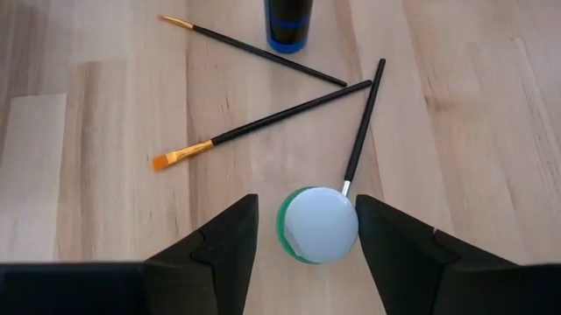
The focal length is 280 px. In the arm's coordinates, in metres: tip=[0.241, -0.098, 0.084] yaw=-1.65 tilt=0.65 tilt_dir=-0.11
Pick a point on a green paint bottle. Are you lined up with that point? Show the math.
Green paint bottle: at (320, 225)
Where the gripper would land if lowered vertically: (309, 209)
Gap right in the picture ≈ 0.003 m
Gap up in the picture ≈ -0.007 m
Picture right, in the arm's axes = (cos(yaw), sin(yaw)) = (cos(-1.65), sin(-1.65)) = (-0.079, -0.997)
Picture up, in the arm's axes = (-sin(yaw), cos(yaw)) = (0.997, -0.079)
Move = gap right * picture right + gap up * picture up = 0.003 * (-0.079, -0.997) + (-0.007) * (0.997, -0.079) = (-0.007, -0.002) m
Target = tip + move = (0.241, -0.098) + (-0.007, -0.002) = (0.234, -0.100) m
Length of the move = sqrt((-0.007)^2 + (-0.002)^2) = 0.007 m
Lined up (within 0.02 m)? 0.007 < 0.02, so yes
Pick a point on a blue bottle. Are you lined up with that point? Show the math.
Blue bottle: at (289, 21)
Where the gripper would land if lowered vertically: (309, 209)
Gap right in the picture ≈ -0.004 m
Gap up in the picture ≈ 0.130 m
Picture right, in the arm's axes = (cos(yaw), sin(yaw)) = (cos(-1.65), sin(-1.65)) = (-0.079, -0.997)
Picture up, in the arm's axes = (-sin(yaw), cos(yaw)) = (0.997, -0.079)
Move = gap right * picture right + gap up * picture up = -0.004 * (-0.079, -0.997) + 0.130 * (0.997, -0.079) = (0.130, -0.006) m
Target = tip + move = (0.241, -0.098) + (0.130, -0.006) = (0.371, -0.104) m
Length of the move = sqrt(0.130^2 + (-0.006)^2) = 0.130 m
Lined up (within 0.02 m)? 0.130 >= 0.02, so no
